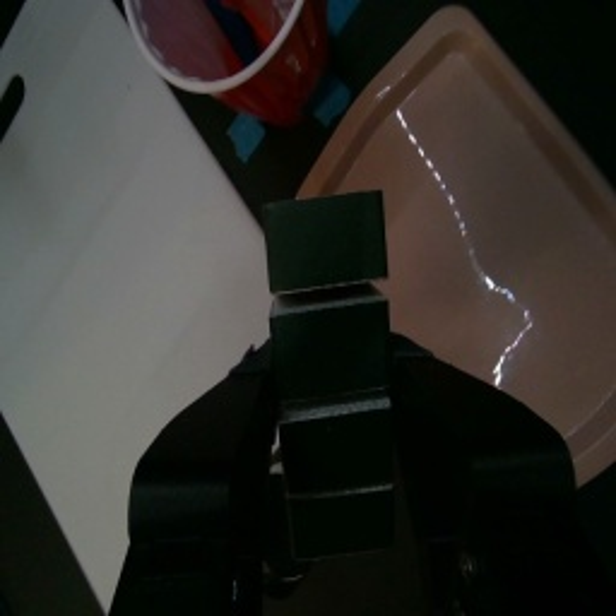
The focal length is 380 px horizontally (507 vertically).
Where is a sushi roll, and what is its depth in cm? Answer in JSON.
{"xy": [326, 253], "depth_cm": 11.9}
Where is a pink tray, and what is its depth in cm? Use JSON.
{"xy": [480, 172], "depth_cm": 24.4}
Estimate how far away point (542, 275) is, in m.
0.23
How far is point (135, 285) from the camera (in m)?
0.32
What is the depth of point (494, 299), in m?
0.24
